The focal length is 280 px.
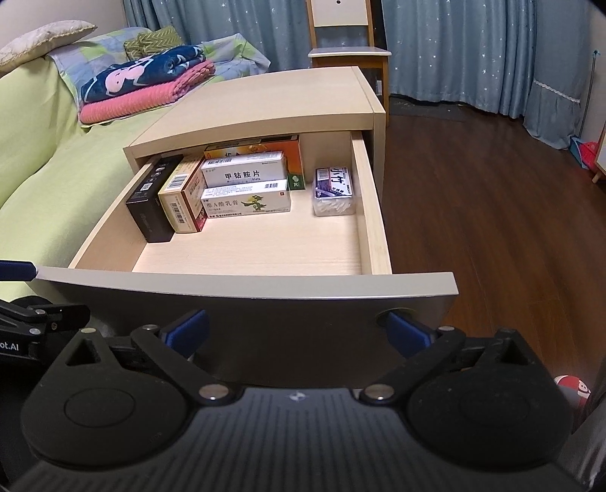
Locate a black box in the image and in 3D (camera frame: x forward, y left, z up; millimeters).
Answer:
(150,206), at (331, 190, 46)

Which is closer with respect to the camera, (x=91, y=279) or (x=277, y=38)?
(x=91, y=279)

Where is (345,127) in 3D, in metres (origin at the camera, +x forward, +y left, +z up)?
(0.332, -0.061, 0.143)

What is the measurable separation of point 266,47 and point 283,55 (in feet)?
0.417

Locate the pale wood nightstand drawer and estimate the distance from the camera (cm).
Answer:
(246, 284), 12.3 cm

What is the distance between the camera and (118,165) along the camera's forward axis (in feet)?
1.737

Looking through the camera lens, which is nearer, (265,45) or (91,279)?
(91,279)

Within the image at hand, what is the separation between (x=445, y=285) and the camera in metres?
0.119

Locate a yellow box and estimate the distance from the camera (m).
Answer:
(182, 197), 0.336 m

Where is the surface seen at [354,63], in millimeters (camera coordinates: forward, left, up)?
(1124, -270, 843)

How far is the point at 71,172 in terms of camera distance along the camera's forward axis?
1.661 feet

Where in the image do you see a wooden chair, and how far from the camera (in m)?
(349, 49), 1.192 m

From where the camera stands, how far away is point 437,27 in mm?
1155

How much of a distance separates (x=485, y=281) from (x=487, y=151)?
32.89 inches

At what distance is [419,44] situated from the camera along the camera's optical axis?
1267 millimetres

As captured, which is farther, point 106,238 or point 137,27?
point 137,27

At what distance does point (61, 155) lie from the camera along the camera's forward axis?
2.178ft

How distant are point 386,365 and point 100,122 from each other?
121.7 cm

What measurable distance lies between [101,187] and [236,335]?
0.535 m

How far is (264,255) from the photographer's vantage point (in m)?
0.339

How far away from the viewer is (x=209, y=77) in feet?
3.414
